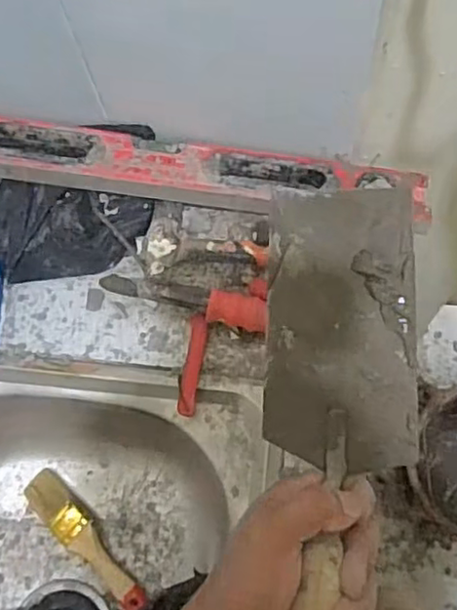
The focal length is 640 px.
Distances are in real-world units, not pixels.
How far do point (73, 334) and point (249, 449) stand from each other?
8.00 inches

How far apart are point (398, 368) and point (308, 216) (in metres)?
0.11

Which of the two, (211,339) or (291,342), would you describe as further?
(211,339)

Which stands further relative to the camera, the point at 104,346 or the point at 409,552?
the point at 409,552

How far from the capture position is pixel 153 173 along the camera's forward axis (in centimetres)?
63.0

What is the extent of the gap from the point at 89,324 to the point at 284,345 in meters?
0.28

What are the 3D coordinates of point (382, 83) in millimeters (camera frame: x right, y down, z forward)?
(138, -199, 549)

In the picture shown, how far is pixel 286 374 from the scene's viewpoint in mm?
426

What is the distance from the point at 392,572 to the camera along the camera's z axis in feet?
4.48

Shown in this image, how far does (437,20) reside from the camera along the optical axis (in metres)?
0.47

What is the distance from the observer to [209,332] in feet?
2.08

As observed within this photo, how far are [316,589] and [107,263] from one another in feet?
1.26

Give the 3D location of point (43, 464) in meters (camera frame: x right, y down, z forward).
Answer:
(-0.202, 0.168, 0.733)

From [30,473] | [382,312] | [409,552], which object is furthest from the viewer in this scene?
[409,552]

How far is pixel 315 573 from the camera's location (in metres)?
0.37

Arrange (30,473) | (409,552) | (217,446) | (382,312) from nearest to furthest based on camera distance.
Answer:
(382,312) < (217,446) < (30,473) < (409,552)

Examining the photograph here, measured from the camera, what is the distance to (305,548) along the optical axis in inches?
14.54

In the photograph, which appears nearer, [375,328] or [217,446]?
[375,328]

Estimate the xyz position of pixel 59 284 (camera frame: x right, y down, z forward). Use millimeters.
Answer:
(-170, -24, 652)

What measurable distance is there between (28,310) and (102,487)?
0.21 meters

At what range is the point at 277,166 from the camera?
0.66 m

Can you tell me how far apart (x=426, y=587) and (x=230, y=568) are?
44.58 inches

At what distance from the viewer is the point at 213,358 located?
0.62 metres
